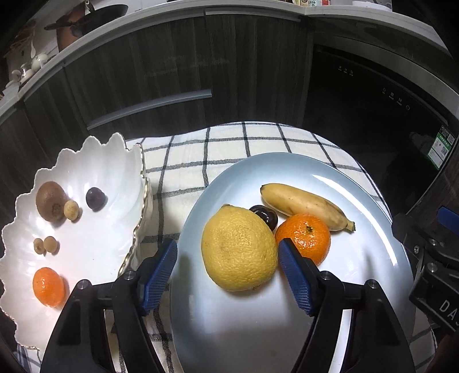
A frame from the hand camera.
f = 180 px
Moving the white scalloped bowl at 97,248 toward the dark cherry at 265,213: is that a move to the left or to the right in this view?
a) right
b) left
Answer: a
The lemon doesn't move. Which way, right or left, does the tangerine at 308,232 need to travel in the image to reach it?
a) right
b) left
Answer: b
If a person carried the white scalloped bowl at 97,248 to the lemon, would they be moving it farther from the camera or closer to the camera?
a) farther
b) closer
Answer: b
Is the lemon narrow enough for gripper fingers that max out at 3.4 inches?
a) Yes
b) No
Answer: a
